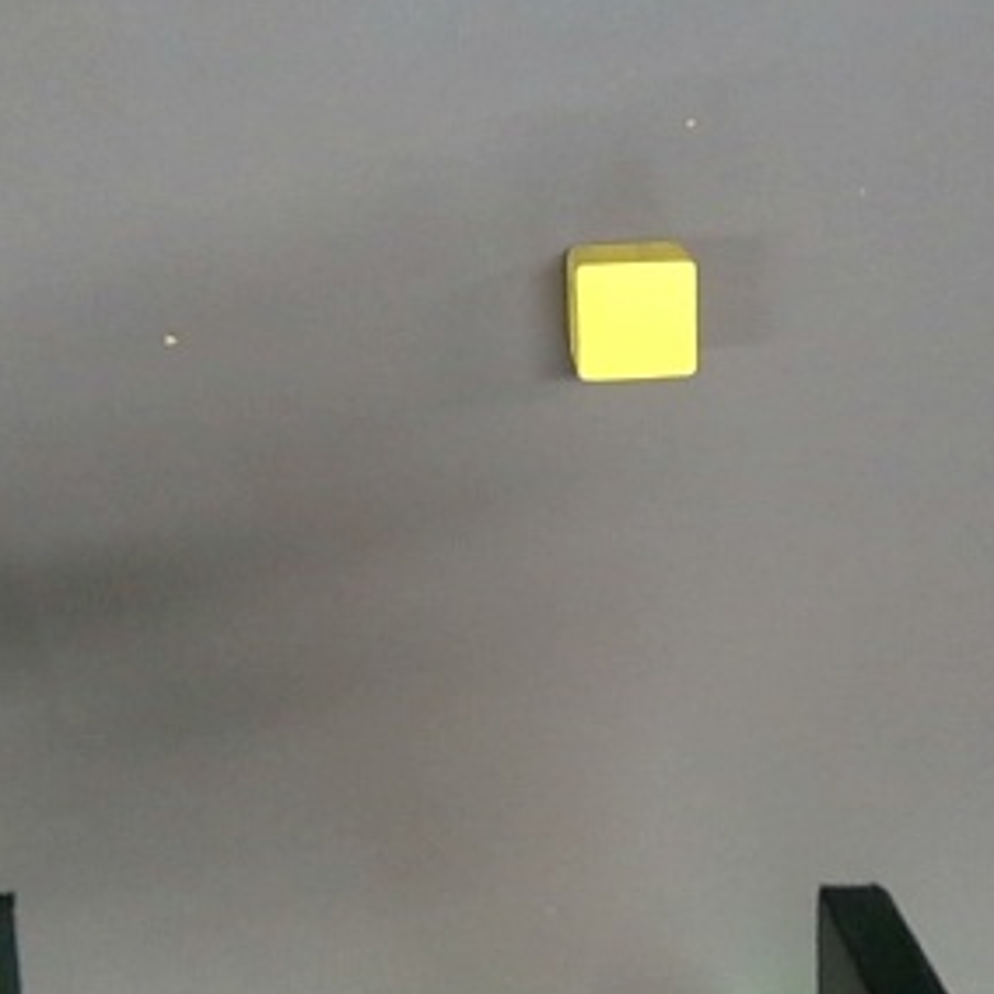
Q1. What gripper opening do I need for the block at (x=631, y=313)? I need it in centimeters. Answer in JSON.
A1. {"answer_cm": 5.4}

